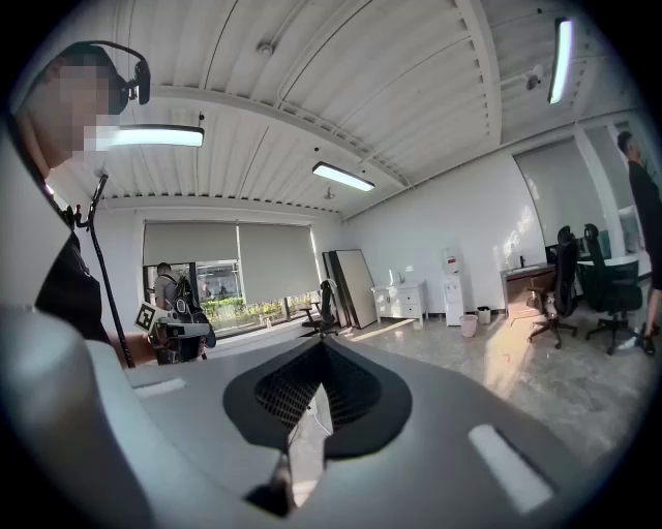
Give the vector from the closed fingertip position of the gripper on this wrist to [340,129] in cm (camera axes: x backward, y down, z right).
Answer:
(-149.2, -168.5, 16.8)

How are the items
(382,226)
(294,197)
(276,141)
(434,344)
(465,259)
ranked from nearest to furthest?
(276,141) < (434,344) < (465,259) < (294,197) < (382,226)

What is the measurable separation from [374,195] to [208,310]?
432.9 centimetres

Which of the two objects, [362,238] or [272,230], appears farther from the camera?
[362,238]

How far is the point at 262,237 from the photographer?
3164mm

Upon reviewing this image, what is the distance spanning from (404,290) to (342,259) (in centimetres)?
152.2

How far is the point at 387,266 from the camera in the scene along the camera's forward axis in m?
3.640

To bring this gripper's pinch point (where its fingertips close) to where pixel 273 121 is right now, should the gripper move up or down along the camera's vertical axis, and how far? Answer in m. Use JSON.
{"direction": "up", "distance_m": 1.406}

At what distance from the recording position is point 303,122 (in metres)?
1.375

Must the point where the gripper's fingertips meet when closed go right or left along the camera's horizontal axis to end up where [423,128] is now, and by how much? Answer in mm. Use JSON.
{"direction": "right", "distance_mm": 1341}

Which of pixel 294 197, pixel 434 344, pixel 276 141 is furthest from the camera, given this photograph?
pixel 294 197

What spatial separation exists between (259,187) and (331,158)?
4.428 feet

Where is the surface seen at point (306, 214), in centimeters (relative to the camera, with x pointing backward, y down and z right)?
(-365.6, -113.1, -50.8)

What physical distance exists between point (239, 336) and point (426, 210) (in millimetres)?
4448

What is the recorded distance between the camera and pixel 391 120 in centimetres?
148.6

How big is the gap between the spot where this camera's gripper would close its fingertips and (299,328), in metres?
3.235

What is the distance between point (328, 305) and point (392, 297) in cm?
136.1

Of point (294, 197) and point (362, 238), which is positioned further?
point (362, 238)

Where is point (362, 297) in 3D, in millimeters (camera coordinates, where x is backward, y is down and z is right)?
(-3550, 833, 808)

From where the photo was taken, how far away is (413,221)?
3.076m

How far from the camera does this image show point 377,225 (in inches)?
148.71

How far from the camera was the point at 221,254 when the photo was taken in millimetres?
2623

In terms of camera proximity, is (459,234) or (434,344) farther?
(459,234)

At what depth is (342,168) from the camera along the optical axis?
7.988 feet

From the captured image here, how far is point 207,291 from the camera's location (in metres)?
2.481

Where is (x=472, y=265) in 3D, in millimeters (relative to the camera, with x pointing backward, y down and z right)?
(-2254, 66, 2622)

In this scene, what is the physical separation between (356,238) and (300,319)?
258.8cm
